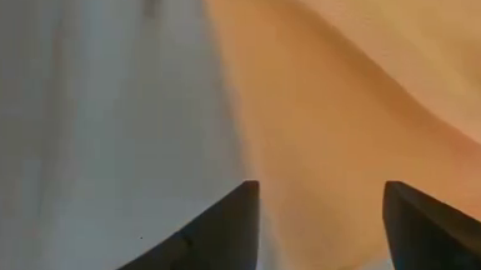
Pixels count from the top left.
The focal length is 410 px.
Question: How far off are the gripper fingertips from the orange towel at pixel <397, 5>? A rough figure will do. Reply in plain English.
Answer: Something like 84 mm.

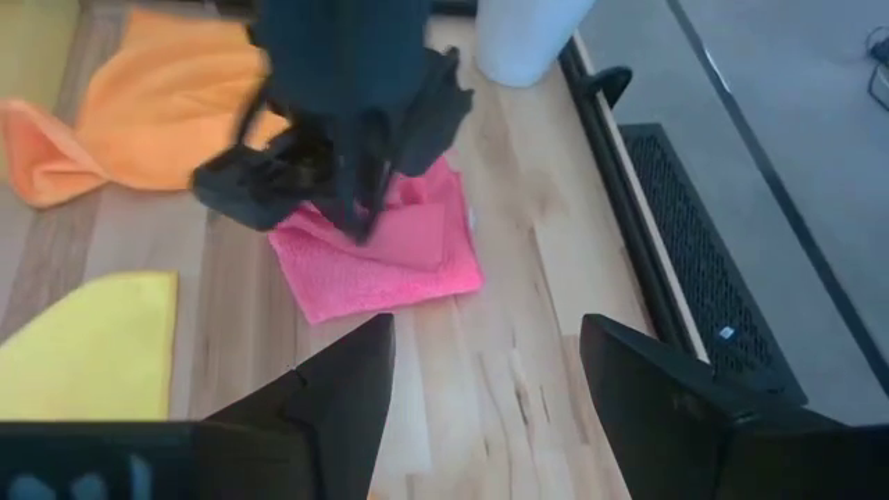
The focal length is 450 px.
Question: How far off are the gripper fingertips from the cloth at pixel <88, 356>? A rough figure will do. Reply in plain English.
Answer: Something like 357 mm.

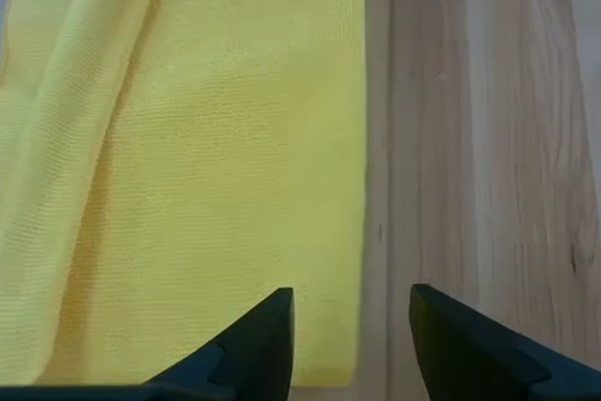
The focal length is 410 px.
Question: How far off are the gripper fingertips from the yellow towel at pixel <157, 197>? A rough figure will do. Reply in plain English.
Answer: Something like 108 mm.

